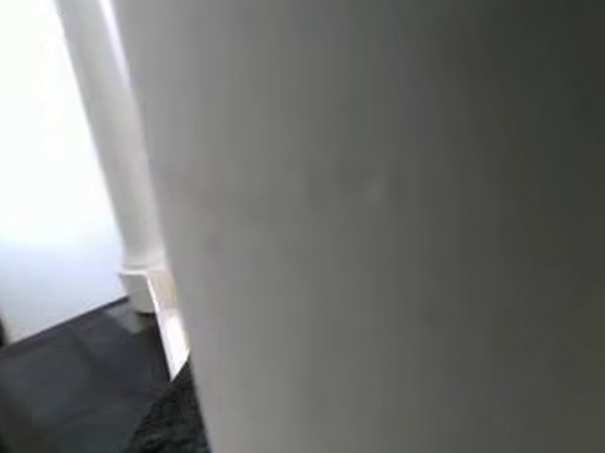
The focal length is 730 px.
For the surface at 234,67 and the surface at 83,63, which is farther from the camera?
the surface at 83,63
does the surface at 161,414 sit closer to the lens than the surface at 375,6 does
no
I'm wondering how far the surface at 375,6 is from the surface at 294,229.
approximately 0.6 in
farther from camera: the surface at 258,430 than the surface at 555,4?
yes
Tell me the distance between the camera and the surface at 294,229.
approximately 2.0 in
